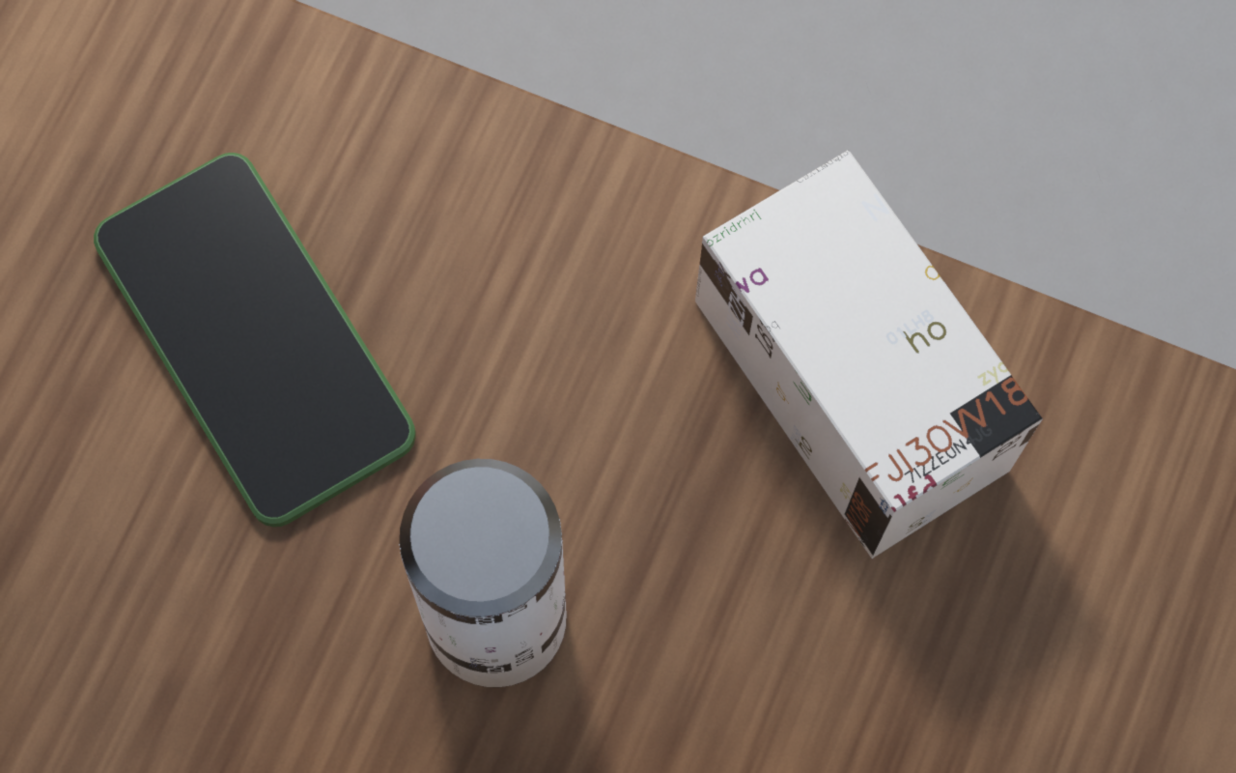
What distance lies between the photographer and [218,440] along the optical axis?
891 millimetres

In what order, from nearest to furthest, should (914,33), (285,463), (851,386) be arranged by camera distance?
1. (851,386)
2. (285,463)
3. (914,33)

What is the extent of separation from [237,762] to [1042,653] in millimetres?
306

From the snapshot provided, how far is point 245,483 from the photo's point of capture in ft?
2.905

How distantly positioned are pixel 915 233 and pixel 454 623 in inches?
39.63

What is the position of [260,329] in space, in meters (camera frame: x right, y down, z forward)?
(-0.140, -0.022, 0.905)

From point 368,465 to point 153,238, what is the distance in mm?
128

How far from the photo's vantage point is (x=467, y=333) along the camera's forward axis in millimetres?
914

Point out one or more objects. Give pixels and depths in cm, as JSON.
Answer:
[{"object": "phone", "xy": [254, 339], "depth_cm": 90.3}, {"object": "box", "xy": [862, 353], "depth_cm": 83.8}]

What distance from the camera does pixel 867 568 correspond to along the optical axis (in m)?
0.886

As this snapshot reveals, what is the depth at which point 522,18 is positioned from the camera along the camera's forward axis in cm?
176.5

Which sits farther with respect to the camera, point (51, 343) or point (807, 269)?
point (51, 343)

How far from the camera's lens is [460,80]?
94.7cm

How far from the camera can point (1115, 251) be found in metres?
1.711

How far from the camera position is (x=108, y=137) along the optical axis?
3.077ft

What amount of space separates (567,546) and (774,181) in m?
0.876

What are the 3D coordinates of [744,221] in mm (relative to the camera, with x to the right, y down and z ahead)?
(47, -61, 853)

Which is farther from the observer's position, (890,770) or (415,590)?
(890,770)
